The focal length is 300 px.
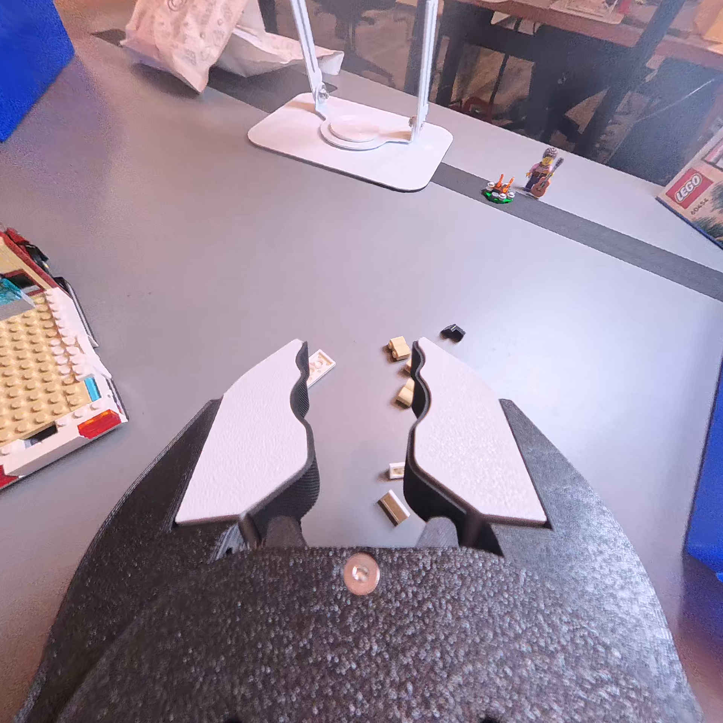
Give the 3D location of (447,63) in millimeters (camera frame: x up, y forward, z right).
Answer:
(1476, 1504, 425)

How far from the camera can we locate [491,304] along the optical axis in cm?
25.5

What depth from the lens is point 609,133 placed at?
1.54m

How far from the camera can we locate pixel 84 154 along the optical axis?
1.048ft

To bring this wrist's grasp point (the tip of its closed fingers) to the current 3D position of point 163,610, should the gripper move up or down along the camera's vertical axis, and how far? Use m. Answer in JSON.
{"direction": "down", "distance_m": 0.046}

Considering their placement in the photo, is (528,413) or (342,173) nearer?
(528,413)

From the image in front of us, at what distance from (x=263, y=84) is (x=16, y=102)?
0.29m

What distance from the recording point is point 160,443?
0.583 ft

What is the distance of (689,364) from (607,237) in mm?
154

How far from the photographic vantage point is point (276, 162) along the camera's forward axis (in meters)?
0.34

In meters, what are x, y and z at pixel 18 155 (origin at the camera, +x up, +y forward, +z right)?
(0.211, 0.310, -0.351)

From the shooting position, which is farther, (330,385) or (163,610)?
(330,385)

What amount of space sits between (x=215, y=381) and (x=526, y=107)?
2.25 metres

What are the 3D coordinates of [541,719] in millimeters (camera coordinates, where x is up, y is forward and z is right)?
(-43, 37, 22)

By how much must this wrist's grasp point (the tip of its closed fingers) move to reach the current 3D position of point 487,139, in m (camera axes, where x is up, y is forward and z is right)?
(0.291, 0.264, 0.170)

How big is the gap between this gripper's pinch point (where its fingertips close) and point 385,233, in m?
0.19

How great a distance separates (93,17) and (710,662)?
1.05 metres

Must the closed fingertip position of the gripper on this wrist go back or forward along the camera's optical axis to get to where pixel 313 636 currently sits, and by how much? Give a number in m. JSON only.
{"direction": "back", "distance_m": 0.101}

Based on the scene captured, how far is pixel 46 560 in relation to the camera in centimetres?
14.6

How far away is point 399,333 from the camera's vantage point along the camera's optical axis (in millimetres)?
233

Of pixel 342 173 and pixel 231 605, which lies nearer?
pixel 231 605

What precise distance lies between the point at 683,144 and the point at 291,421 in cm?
215.4

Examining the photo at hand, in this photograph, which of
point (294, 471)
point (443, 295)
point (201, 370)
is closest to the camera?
point (294, 471)

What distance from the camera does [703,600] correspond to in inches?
6.22

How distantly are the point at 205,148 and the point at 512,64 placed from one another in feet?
10.84

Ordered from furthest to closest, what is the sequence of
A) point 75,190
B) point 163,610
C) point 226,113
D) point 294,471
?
point 226,113 > point 75,190 > point 294,471 > point 163,610

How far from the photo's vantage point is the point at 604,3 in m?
1.02
